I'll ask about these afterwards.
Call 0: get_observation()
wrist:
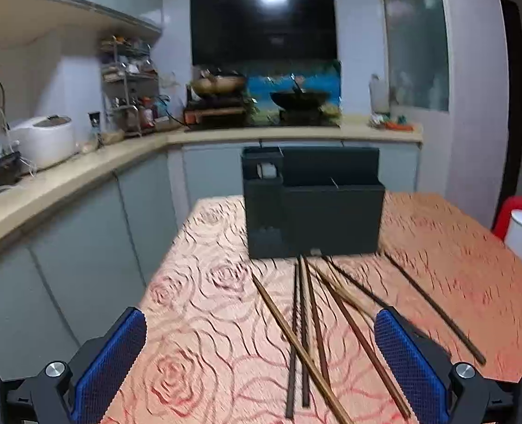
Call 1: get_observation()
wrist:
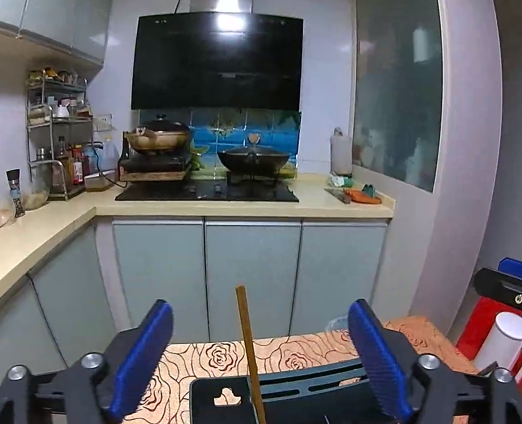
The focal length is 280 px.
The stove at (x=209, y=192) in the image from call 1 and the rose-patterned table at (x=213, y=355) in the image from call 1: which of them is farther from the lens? the stove
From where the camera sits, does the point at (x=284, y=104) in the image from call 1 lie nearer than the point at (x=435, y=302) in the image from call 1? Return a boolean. false
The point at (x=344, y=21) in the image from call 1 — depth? 1335 mm
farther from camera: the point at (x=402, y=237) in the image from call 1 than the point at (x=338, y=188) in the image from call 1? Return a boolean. false
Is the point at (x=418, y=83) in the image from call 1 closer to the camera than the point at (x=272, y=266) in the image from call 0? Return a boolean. false
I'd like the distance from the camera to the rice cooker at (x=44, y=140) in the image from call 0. 800 mm
